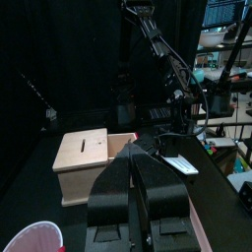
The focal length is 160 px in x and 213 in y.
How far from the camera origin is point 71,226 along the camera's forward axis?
1.379ft

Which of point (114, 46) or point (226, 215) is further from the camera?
point (114, 46)

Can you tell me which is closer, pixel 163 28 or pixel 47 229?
pixel 47 229

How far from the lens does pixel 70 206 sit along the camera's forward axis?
1.545 feet

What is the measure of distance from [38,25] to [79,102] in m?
0.380

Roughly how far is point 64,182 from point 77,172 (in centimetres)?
4.6

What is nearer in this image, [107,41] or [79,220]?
[79,220]

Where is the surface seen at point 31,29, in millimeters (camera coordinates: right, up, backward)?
(-508, 388, -811)

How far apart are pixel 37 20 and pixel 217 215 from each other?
40.39 inches

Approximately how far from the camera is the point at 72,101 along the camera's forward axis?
98.6cm

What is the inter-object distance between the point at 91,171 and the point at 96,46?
63.6 centimetres

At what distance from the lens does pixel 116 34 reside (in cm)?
87.7

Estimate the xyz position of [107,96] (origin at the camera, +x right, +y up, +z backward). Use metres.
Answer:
(-0.121, 0.146, -0.996)

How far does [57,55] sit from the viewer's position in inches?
35.09

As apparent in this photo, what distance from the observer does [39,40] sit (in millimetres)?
850

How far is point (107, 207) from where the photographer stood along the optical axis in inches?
2.78

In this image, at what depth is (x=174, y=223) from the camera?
2.83 inches

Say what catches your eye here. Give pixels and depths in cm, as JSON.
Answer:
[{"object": "tan box", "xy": [85, 162], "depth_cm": 43.4}]
